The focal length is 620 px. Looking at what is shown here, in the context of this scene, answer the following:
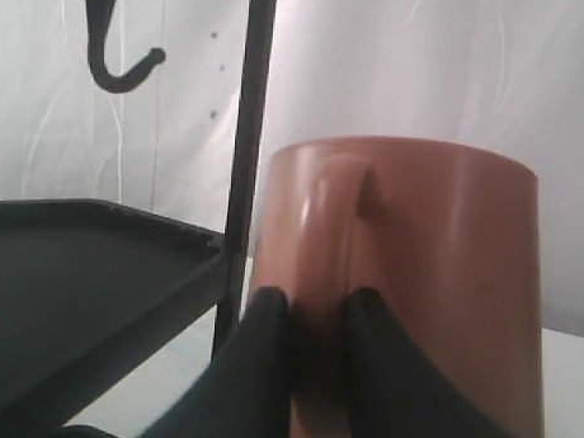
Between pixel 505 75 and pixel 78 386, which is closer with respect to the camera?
pixel 78 386

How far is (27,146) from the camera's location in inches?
36.51

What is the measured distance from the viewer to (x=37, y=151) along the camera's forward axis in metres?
0.924

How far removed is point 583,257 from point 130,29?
645mm

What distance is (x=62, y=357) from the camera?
0.781 ft

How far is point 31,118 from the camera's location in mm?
912

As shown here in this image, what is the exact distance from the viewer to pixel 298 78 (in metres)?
0.800

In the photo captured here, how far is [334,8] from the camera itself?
75.9 cm

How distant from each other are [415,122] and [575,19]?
0.210 metres

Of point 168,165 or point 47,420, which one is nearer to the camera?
point 47,420

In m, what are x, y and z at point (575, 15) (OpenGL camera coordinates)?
(0.313, 0.224, -0.672)

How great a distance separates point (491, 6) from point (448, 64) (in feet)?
0.259

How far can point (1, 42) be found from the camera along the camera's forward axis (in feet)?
2.968

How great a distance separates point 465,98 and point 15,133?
64.2 cm

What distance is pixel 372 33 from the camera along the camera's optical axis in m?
0.752

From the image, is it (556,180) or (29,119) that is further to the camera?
(29,119)

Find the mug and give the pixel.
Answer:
(451, 258)

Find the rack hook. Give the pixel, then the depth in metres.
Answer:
(97, 39), 0.211 metres

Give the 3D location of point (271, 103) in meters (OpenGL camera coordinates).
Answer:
(-0.028, 0.153, -0.822)
